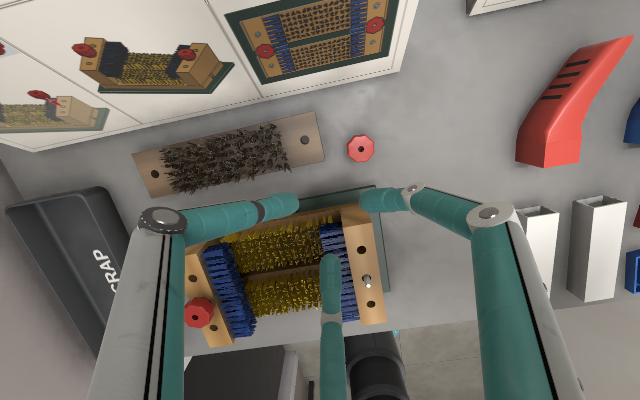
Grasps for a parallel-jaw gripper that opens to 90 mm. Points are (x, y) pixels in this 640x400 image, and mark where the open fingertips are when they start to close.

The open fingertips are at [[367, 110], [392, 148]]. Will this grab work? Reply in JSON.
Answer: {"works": false, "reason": "misses"}

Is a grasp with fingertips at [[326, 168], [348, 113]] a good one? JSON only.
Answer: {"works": false, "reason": "slips"}

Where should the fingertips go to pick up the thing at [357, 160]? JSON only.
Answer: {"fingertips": [[343, 163], [376, 129]]}

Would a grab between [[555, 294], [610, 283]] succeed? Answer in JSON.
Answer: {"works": false, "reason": "off_balance"}

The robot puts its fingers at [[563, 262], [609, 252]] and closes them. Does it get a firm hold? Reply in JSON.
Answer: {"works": true}

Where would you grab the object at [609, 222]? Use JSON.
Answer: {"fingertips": [[553, 246], [624, 233]]}

